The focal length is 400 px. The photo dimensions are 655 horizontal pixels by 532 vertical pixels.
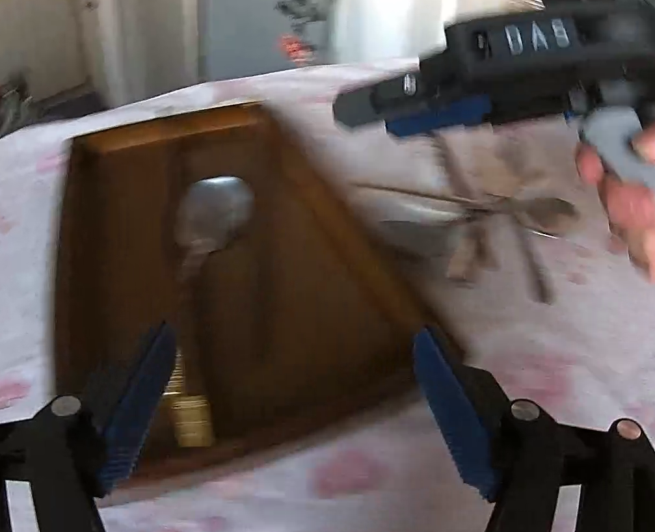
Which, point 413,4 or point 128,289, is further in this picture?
point 413,4

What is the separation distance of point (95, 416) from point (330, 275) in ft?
0.547

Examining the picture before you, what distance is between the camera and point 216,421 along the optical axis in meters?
0.160

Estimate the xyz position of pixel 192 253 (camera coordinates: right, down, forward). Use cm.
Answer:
(-7.9, -0.6, 22.7)

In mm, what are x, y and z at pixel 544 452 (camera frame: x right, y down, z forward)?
(43, 37, 63)

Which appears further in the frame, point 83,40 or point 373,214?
point 83,40

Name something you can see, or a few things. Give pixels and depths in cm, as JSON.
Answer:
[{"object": "wooden tray", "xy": [296, 196], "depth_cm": 27.4}]

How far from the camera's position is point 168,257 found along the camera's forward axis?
0.224 meters

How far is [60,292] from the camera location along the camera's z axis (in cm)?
17.1

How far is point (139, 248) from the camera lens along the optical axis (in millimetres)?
225

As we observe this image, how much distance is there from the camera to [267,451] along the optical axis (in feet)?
0.484

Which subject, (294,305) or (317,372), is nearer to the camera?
(317,372)

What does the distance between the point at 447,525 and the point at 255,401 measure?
10.4cm

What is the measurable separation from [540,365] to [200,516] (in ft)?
0.620

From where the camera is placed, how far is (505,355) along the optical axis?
20.6 centimetres

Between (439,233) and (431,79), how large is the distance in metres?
0.157

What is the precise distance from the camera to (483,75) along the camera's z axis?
0.344ft

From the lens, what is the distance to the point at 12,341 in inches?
6.77
